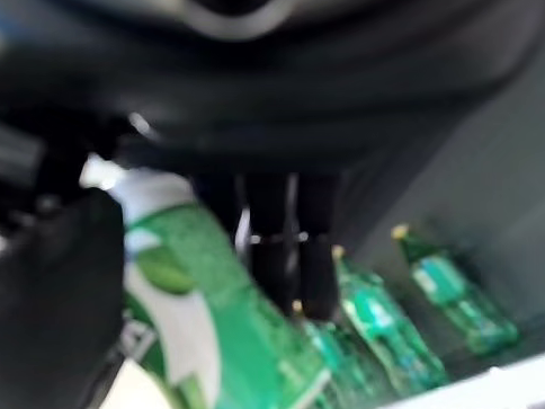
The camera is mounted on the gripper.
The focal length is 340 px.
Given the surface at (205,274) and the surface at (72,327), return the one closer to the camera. The surface at (72,327)
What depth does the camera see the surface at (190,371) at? About 8.3 centimetres
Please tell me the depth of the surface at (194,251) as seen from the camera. About 9.2 centimetres
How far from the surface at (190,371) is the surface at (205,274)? About 2.5 centimetres
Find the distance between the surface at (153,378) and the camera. About 8.4 centimetres
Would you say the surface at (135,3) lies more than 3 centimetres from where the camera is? Yes
